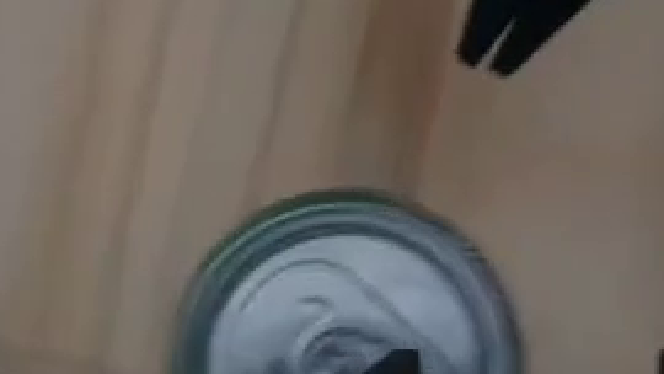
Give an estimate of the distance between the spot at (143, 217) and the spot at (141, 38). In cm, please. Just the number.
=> 5.8
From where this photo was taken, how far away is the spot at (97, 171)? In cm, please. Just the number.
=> 26.3
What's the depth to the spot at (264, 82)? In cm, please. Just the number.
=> 26.5
